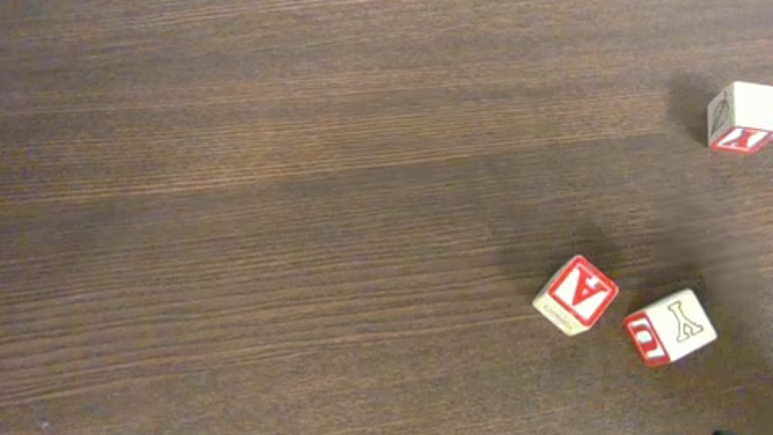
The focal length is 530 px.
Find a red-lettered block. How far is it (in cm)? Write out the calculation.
Position in the image: (573, 298)
Endpoints: (553, 323), (599, 271)
Size in pixels = sqrt((599 - 553)**2 + (323 - 271)**2) = 69 px
True size ~ 3.9 cm
Depth = focal length * true size / size in pixels = 530 * 3.9 / 69 = 30.0 cm
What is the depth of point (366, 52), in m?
0.34
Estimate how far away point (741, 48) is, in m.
0.37
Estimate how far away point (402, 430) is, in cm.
28.5
